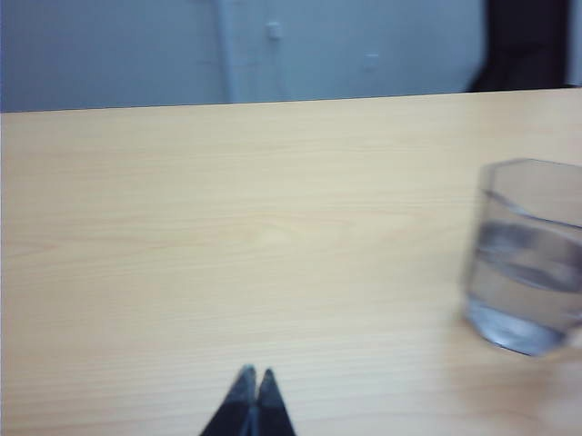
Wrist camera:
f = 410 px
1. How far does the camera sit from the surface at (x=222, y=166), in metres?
0.49 metres.
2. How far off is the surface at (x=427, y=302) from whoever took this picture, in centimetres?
30 centimetres.
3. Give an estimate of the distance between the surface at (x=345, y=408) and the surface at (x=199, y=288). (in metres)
0.14 metres.
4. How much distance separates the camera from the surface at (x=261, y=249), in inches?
14 inches.
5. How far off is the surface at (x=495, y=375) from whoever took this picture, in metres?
0.25 metres.
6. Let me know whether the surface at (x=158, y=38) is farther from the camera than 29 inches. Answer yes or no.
Yes.
